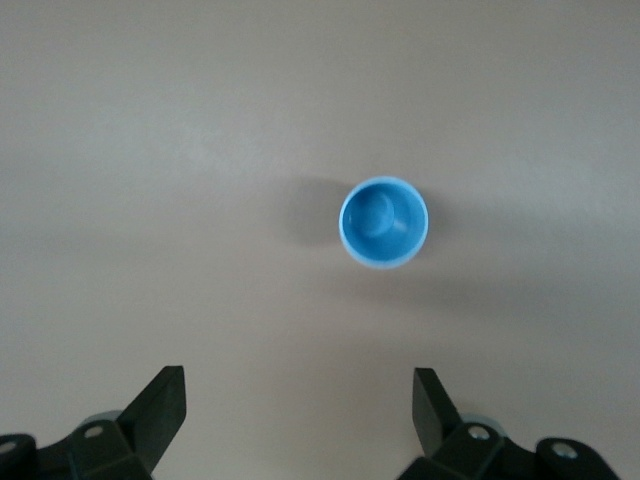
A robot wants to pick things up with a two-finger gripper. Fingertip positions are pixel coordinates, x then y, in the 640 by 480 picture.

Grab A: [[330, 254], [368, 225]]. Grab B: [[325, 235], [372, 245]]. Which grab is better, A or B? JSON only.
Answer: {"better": "A", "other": "finger_hits_object"}

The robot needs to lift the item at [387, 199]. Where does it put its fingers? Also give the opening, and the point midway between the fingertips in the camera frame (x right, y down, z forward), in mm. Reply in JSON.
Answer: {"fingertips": [[338, 247], [427, 238]], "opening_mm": 89, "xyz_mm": [60, -1, 390]}

